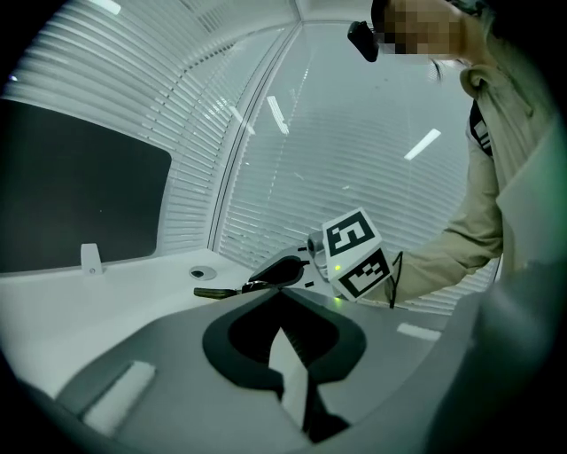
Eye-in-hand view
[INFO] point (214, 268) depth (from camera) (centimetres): 33
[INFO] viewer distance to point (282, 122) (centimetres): 43
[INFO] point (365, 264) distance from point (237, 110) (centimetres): 61
